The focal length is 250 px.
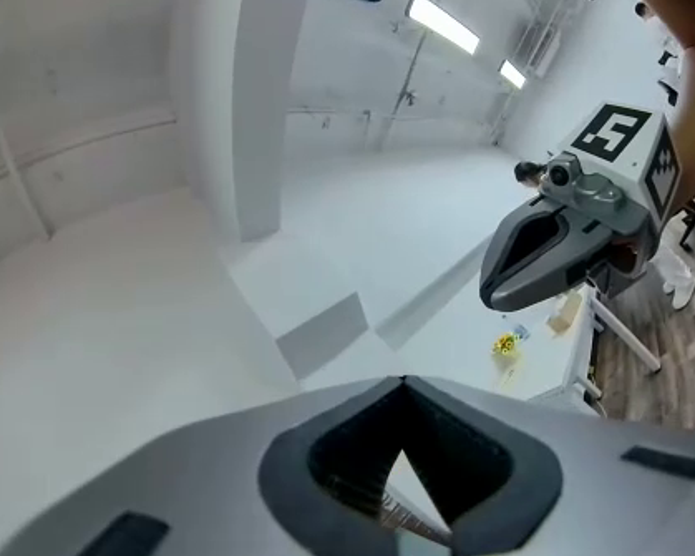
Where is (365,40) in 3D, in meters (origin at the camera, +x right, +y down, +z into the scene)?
(0.057, -2.175, 1.754)

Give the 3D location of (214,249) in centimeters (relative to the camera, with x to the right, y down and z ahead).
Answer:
(-77.1, -15.2, 141.9)

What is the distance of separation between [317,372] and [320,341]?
0.442ft

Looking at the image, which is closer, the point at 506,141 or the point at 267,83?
the point at 267,83

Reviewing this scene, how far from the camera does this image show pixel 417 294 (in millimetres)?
1434

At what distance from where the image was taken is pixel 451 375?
127.1cm

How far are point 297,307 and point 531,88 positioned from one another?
18.395ft

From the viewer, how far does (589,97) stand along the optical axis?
235.0cm

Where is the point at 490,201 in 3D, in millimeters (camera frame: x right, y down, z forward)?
(1621, -881, 2483)

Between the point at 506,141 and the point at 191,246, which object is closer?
the point at 191,246

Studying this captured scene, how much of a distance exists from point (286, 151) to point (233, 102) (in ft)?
4.77

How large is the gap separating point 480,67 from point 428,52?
1271mm

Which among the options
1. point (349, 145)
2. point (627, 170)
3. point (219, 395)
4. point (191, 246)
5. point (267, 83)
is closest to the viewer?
point (627, 170)

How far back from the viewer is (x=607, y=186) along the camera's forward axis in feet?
0.36

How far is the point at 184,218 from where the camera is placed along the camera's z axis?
1.52 m

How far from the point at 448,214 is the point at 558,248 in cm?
215.2

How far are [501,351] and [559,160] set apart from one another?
1.52 meters

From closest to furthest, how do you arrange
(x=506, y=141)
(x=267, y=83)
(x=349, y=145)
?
(x=267, y=83), (x=349, y=145), (x=506, y=141)

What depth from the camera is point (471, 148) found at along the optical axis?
3.79 metres

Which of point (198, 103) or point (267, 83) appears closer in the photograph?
point (267, 83)

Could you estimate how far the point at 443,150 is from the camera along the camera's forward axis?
10.918 feet

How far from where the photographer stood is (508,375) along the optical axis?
1.22 meters

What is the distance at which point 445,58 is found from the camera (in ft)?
7.42
